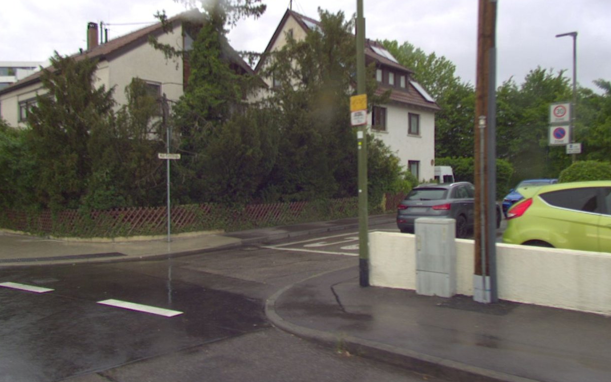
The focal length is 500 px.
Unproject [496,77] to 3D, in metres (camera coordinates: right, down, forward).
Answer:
(2.14, -1.24, 5.67)

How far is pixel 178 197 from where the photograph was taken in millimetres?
15011

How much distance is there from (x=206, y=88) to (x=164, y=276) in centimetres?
627

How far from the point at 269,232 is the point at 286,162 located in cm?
268

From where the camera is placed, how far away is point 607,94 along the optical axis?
1732 cm

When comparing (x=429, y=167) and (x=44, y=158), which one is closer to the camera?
(x=44, y=158)

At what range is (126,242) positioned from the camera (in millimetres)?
13806

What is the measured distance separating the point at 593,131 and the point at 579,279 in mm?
12209

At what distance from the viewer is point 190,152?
1657 cm

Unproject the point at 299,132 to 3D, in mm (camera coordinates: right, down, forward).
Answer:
(-214, -1978, 17204)

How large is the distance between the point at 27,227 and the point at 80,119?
4.62 metres

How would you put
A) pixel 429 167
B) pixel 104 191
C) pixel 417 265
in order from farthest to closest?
pixel 429 167
pixel 104 191
pixel 417 265

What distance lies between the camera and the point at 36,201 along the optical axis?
50.9 ft

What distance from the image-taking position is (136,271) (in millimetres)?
13788

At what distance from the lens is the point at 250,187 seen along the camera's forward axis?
52.1ft

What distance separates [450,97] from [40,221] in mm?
35094

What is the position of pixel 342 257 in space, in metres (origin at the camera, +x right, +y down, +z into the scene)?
(0.86, 1.49, 11.65)

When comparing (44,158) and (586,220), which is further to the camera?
(44,158)

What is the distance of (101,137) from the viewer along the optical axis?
13.3 meters

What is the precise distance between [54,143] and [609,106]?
17334mm

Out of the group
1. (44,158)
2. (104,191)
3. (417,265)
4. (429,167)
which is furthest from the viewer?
(429,167)

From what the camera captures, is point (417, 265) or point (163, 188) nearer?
point (417, 265)

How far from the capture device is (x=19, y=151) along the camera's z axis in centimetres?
1482
